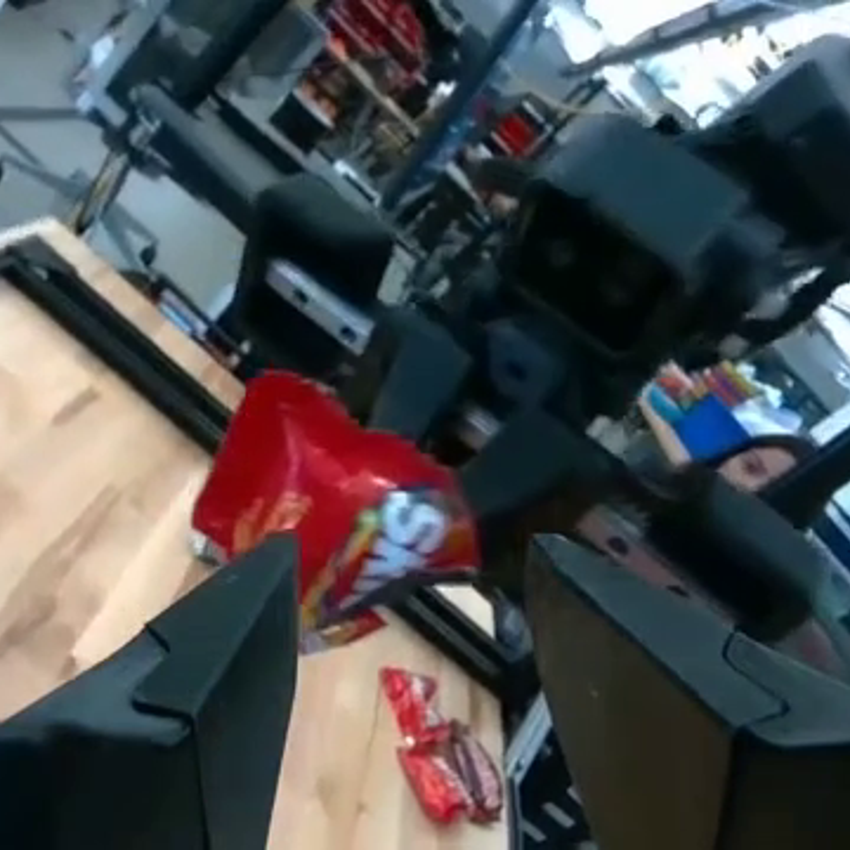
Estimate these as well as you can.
Looking down the gripper's axis, the fingertips are behind the red candy wrapper near column 322, row 480 by forty-four millimetres.
In the left-right direction, the red candy wrapper near column 322, row 480 is displaced from the claw by fifteen millimetres left.
